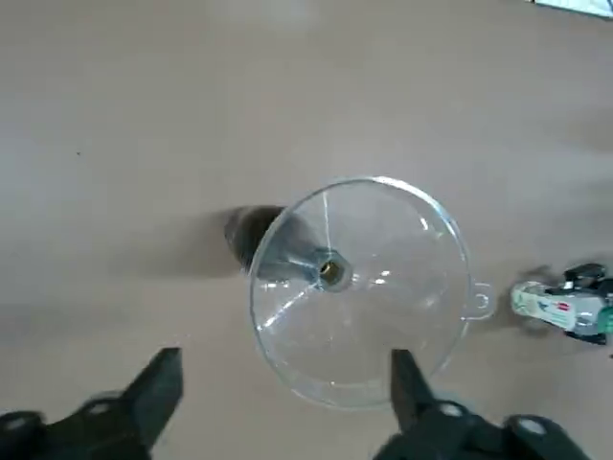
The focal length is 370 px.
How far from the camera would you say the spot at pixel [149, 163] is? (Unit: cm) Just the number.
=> 48.6
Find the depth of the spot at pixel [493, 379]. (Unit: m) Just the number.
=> 0.690
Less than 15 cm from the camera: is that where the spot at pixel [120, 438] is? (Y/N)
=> Y
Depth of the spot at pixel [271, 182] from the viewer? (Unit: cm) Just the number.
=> 53.6
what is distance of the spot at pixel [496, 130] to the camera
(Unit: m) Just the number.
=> 0.647
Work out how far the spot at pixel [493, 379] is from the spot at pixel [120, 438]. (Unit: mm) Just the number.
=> 757
